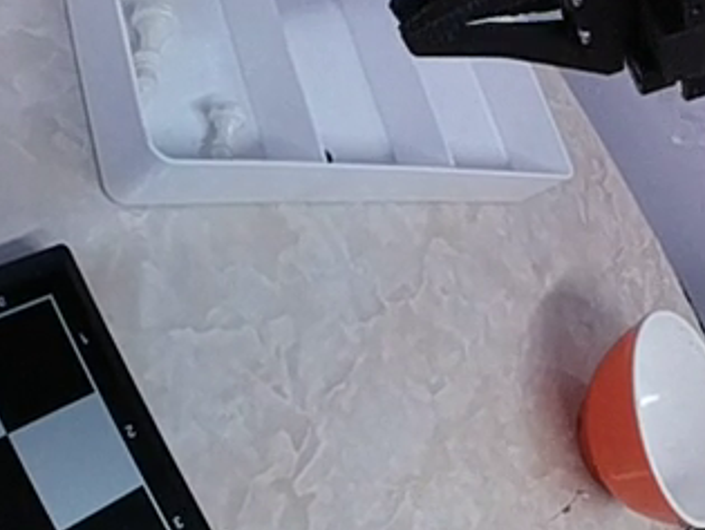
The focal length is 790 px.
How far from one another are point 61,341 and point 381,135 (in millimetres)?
209

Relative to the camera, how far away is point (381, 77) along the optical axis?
393 mm

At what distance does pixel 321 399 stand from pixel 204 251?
0.072m

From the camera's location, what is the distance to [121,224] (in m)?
0.272

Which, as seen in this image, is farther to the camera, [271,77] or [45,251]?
[271,77]

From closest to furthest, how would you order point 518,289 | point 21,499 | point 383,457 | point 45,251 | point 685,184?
1. point 21,499
2. point 45,251
3. point 383,457
4. point 518,289
5. point 685,184

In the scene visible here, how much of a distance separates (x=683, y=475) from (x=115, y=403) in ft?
1.082

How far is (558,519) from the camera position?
1.233 ft

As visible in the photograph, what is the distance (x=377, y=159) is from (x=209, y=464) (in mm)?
175

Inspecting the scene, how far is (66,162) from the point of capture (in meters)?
0.266

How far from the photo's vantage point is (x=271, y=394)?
28.9 centimetres

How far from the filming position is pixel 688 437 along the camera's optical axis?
424 mm

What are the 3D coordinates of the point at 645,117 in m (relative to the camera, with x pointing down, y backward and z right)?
(-0.121, -0.613, 0.241)

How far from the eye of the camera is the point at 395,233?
0.367 meters

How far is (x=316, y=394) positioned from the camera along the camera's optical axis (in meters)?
0.303

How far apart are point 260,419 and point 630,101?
0.464 metres

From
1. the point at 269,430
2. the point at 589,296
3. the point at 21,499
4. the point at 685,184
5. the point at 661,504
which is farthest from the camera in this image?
the point at 685,184

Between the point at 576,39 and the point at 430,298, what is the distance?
0.149 m

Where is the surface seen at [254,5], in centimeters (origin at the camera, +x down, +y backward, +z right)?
(-11.5, -33.6, -4.2)

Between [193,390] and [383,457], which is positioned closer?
[193,390]

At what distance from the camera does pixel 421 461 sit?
1.073 ft

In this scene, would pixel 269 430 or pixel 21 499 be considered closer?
pixel 21 499

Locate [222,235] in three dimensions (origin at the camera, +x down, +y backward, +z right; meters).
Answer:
(-0.011, -0.300, -0.050)
